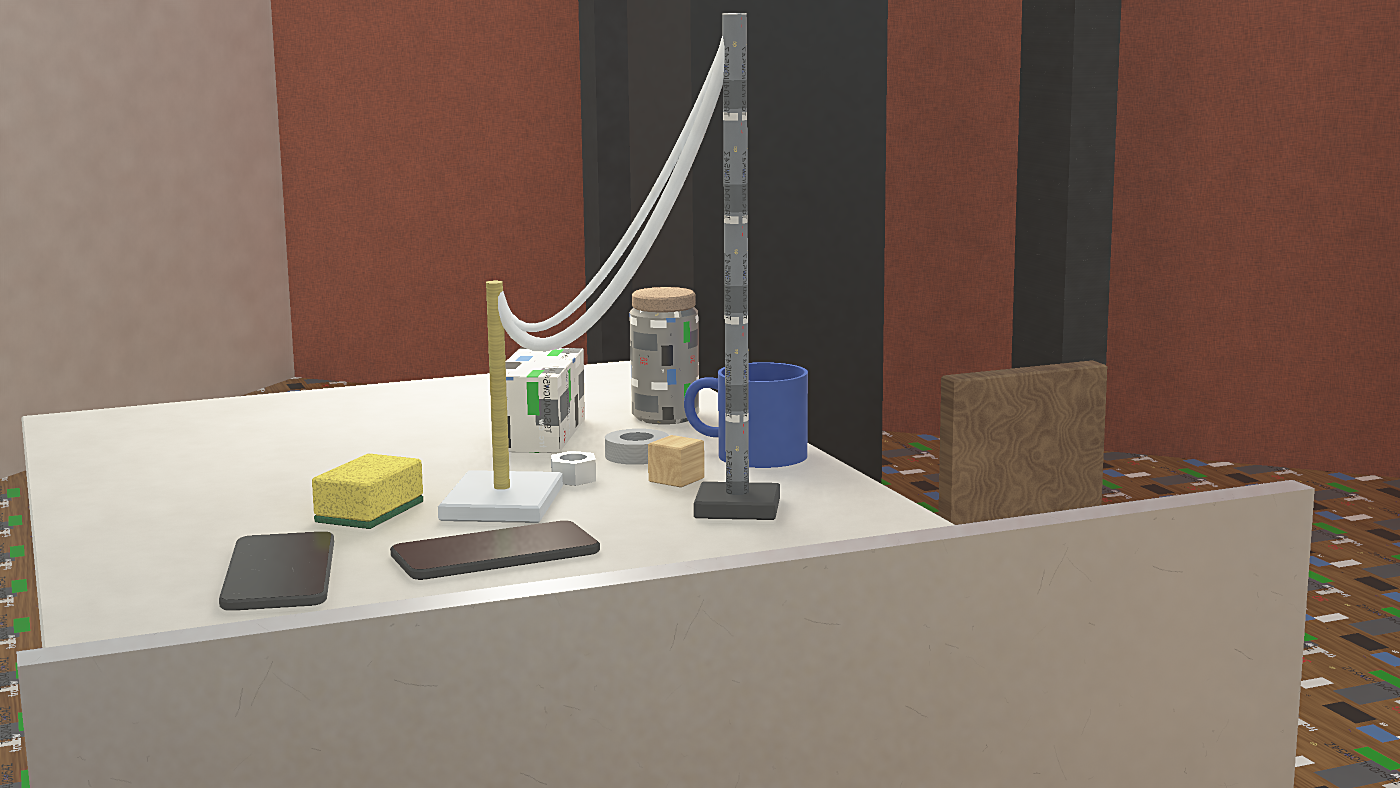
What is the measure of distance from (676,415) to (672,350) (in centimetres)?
6.7

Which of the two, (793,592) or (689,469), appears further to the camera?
(689,469)

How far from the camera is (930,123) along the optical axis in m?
4.103

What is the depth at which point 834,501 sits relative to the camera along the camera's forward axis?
152.5cm

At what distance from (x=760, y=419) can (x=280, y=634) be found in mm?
818

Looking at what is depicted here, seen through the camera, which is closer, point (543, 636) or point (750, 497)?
point (543, 636)

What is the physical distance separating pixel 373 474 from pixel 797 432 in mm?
394

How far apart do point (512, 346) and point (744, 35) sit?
330.0 centimetres

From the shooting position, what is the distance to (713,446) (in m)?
1.707

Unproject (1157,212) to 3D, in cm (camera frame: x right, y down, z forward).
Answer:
(101.0, -40.1, 394.6)

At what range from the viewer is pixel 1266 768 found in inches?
43.08

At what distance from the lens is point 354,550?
1.408m

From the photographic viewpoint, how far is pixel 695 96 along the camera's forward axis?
316.1cm

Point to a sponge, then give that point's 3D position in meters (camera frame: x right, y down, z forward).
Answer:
(367,490), at (-0.270, 0.078, 1.454)

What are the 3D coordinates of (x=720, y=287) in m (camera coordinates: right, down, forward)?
(0.037, -0.194, 3.255)

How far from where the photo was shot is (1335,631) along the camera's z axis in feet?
9.757

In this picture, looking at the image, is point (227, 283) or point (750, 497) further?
point (227, 283)

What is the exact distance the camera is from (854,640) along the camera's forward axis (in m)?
0.966
